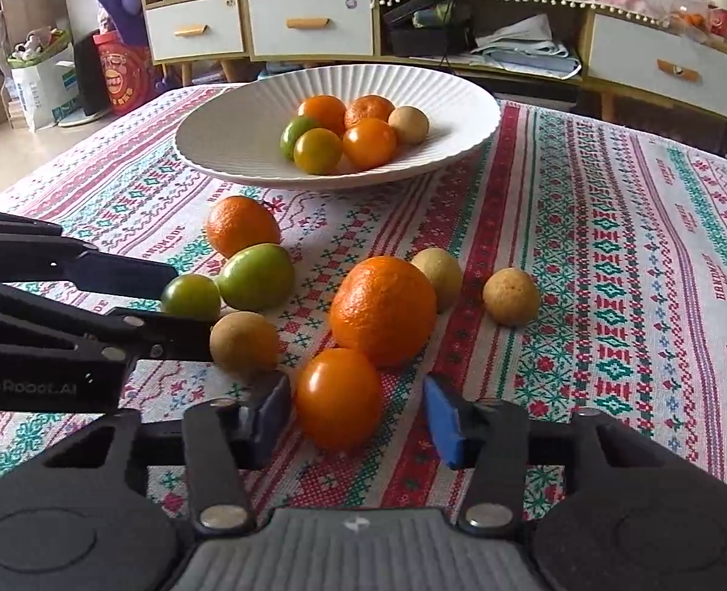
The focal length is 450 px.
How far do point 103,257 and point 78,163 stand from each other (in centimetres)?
26.2

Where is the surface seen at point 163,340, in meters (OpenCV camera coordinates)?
(-0.068, 0.016, 0.143)

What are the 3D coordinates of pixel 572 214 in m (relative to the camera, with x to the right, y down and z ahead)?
(0.122, -0.046, 0.240)

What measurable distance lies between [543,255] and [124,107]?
5.447 feet

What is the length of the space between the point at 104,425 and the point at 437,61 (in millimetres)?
1122

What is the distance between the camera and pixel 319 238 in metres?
0.230

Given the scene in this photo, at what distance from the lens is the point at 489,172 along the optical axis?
0.280 metres

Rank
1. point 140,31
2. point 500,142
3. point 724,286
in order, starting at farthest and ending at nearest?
1. point 140,31
2. point 500,142
3. point 724,286

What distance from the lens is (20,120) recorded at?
1.551 metres

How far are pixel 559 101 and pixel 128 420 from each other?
1190 millimetres

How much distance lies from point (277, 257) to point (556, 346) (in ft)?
0.403

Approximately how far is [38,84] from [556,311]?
6.616 feet

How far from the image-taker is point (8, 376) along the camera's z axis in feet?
0.279

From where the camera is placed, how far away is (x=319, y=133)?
257mm

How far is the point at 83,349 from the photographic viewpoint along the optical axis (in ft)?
0.340

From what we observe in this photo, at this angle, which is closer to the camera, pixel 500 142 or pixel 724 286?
pixel 724 286

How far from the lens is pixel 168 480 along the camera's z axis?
129 mm

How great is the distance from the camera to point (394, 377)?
17.0cm

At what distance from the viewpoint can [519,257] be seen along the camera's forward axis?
22.1 cm

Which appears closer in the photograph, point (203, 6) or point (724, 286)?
point (724, 286)

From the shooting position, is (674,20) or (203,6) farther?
(203,6)

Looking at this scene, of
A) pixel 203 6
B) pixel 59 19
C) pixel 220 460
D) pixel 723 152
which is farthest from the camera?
pixel 59 19

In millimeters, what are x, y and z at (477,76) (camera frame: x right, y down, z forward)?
(286, -544, 1005)
